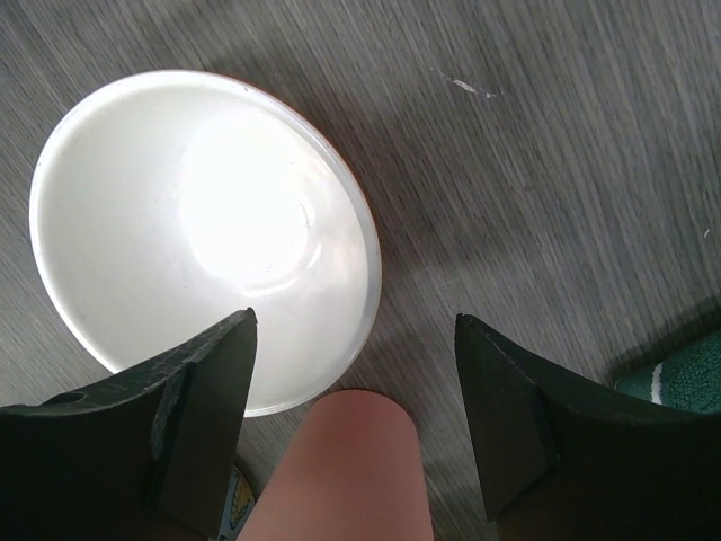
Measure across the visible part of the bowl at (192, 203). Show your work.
Physical span ≈ 11.3 cm
Edge pixels: (33, 180), (379, 292)
Apparent span = √((379 - 33)² + (292 - 180)²) = 364 px
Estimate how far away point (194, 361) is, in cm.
9.6
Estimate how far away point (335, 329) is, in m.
0.154
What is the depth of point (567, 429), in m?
0.068
